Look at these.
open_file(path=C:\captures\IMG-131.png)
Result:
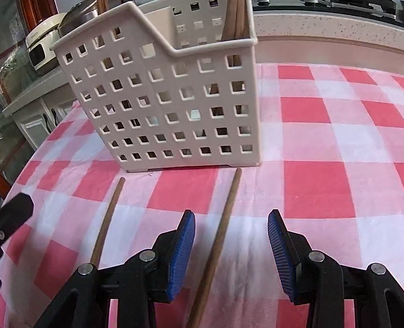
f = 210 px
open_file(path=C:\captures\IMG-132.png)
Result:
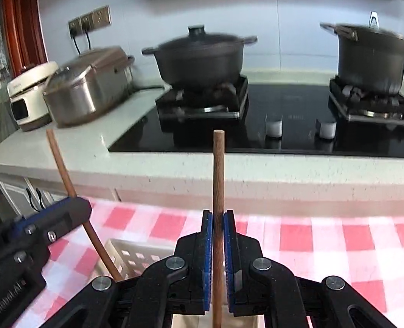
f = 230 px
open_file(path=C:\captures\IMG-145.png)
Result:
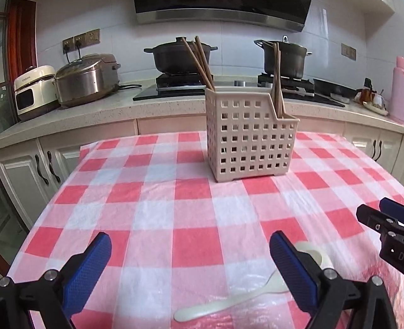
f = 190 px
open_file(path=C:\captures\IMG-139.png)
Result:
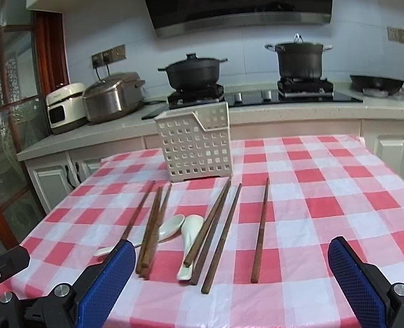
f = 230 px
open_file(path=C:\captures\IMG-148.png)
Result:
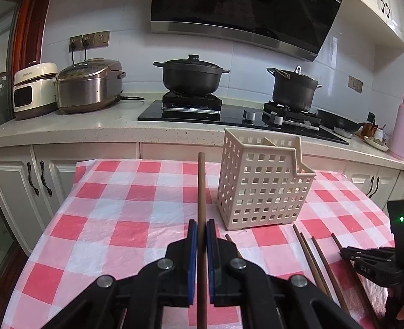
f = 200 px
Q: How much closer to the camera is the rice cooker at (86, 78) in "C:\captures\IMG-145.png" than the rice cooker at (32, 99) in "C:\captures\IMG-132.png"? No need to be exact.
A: 9 cm
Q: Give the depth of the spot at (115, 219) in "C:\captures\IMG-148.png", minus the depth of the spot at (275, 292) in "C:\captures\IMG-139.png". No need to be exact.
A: 8 cm
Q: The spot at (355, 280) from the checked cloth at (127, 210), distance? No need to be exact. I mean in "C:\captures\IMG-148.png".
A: Around 42 cm
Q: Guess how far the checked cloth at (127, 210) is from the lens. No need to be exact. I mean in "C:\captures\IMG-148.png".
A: Around 33 cm
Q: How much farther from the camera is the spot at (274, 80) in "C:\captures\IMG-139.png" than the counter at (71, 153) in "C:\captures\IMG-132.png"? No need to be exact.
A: 65 cm
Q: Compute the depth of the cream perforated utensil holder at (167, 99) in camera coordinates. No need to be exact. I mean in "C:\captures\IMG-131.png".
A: Around 14 cm
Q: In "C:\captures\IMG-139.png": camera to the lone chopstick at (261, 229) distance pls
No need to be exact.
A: Around 32 cm
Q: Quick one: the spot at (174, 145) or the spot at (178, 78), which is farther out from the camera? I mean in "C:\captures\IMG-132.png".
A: The spot at (178, 78)
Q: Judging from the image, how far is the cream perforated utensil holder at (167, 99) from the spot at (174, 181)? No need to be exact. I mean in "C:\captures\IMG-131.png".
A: Around 8 cm
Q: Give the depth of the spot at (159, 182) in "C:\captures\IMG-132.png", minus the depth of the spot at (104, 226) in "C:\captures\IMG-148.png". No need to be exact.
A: 12 cm
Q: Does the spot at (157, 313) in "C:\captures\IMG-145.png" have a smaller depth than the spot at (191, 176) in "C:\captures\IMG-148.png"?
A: Yes
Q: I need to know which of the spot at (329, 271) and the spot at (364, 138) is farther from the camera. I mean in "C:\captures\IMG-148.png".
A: The spot at (364, 138)
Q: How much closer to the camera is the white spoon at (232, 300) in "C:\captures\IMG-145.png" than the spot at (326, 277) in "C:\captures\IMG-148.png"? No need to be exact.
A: 6 cm
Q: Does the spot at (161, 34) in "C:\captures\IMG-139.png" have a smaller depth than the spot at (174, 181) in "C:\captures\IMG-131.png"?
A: No
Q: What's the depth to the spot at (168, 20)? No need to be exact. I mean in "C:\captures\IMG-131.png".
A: Around 15 cm
